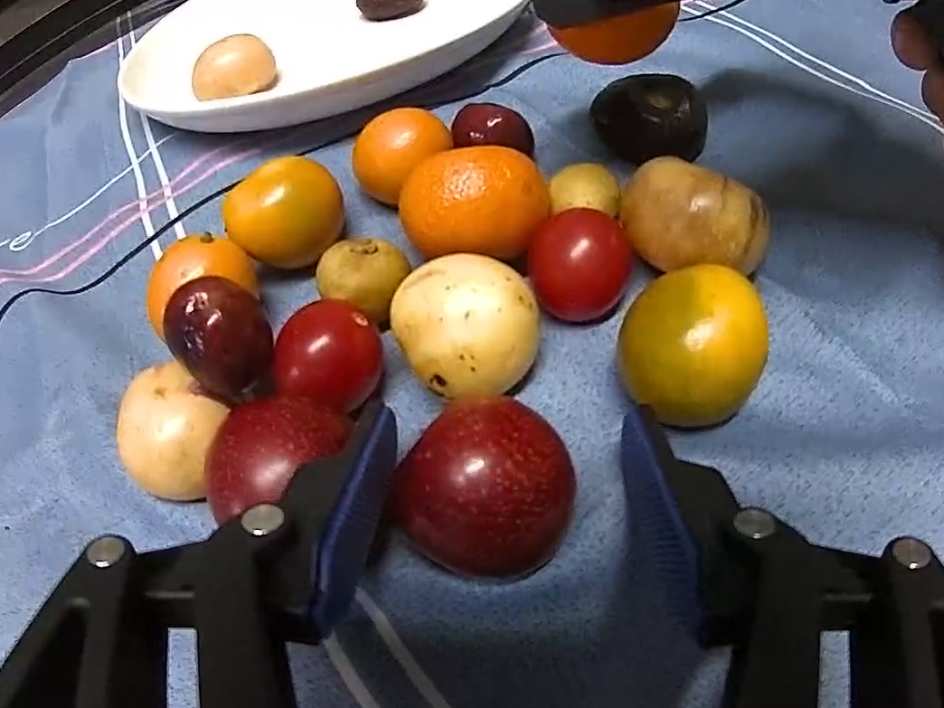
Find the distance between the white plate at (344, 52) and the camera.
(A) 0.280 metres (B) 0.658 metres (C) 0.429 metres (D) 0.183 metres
A
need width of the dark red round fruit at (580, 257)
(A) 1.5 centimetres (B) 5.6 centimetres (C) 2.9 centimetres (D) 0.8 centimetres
C
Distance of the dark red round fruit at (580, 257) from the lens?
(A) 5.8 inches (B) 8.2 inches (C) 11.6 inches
A
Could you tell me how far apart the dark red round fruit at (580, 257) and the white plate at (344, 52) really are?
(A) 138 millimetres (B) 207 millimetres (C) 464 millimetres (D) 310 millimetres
B
